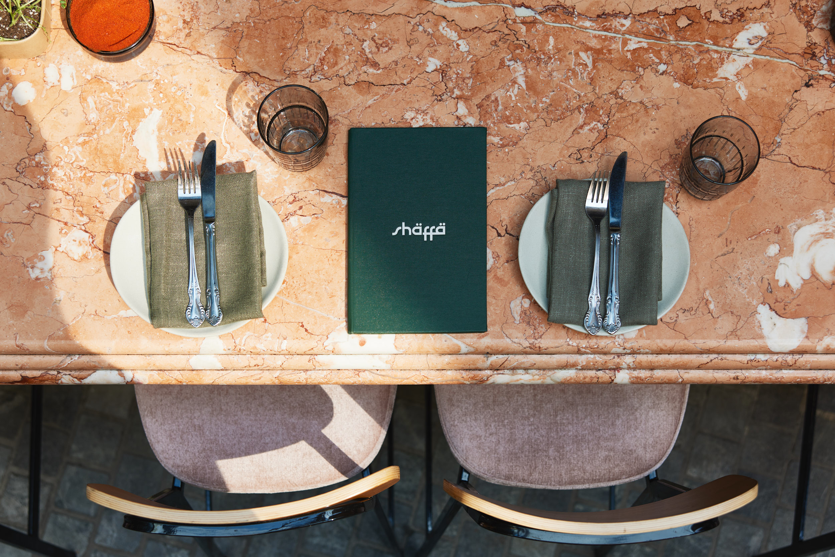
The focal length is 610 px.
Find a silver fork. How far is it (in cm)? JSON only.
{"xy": [189, 207], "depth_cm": 73.8}
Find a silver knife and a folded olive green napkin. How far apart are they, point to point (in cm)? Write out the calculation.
Silver knife: at (210, 231), depth: about 73.3 cm
Folded olive green napkin: at (228, 250), depth: about 74.3 cm
Difference across the image: about 2.9 cm
Depth difference = 74.3 - 73.3 = 1.0 cm
Straight-line distance = sqrt(difference across the image^2 + depth difference^2) = sqrt(2.9^2 + 1.0^2) = 3.1 cm
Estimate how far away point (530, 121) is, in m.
0.80
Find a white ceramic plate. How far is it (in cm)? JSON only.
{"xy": [139, 279], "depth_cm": 74.3}
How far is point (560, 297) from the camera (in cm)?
73.4
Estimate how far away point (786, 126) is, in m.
0.79
